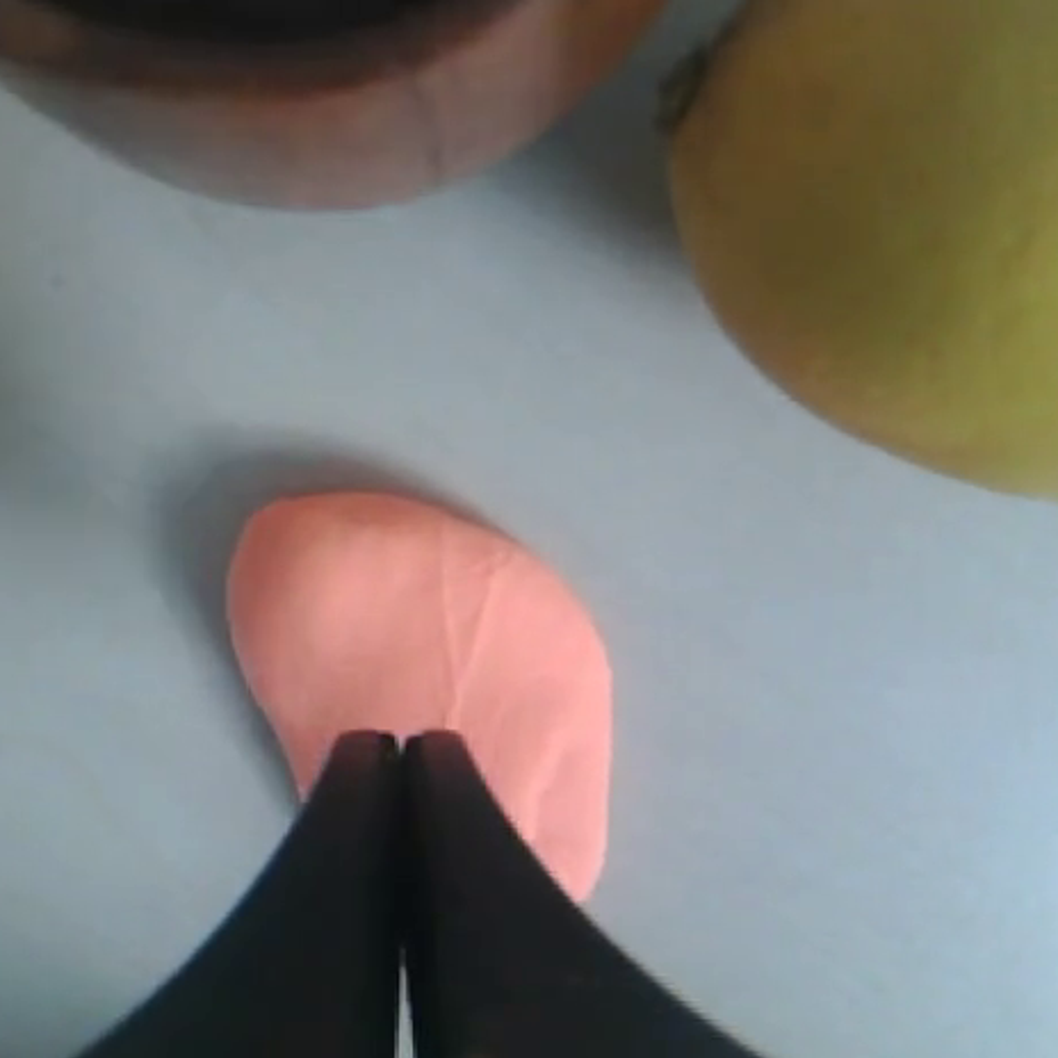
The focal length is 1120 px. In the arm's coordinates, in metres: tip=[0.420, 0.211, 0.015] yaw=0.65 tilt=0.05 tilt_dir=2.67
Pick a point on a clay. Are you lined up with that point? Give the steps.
Clay: at (386, 614)
Spot straight below the gripper: (405, 703)
Error right in the picture ≈ -0.003 m
Error up in the picture ≈ 0.011 m
Picture right, in the arm's axes = (cos(yaw), sin(yaw)) = (cos(0.65), sin(0.65)) = (0.796, 0.605)
Picture up, in the arm's axes = (-sin(yaw), cos(yaw)) = (-0.605, 0.796)
Move = error right × picture right + error up × picture up = -0.003 × (0.796, 0.605) + 0.011 × (-0.605, 0.796) = (-0.009, 0.007) m
New position = tip + move = (0.420, 0.211) + (-0.009, 0.007) = (0.411, 0.218) m
Distance to move = √((-0.009)² + 0.007²) = 0.011 m
Lined up (within 0.02 m)? 0.011 < 0.02, so yes
